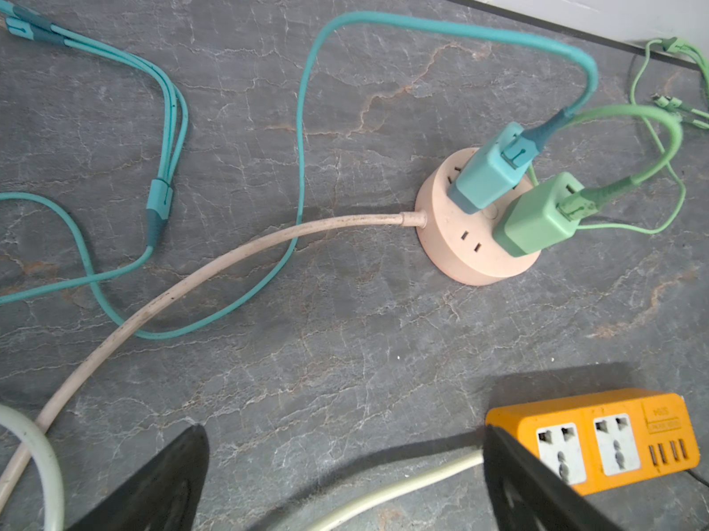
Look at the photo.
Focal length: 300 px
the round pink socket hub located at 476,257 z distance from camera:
219 mm
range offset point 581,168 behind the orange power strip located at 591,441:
108 mm
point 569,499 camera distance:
64 mm
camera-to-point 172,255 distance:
192 mm
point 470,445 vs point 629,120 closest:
point 470,445
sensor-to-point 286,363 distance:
194 mm
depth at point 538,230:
195 mm
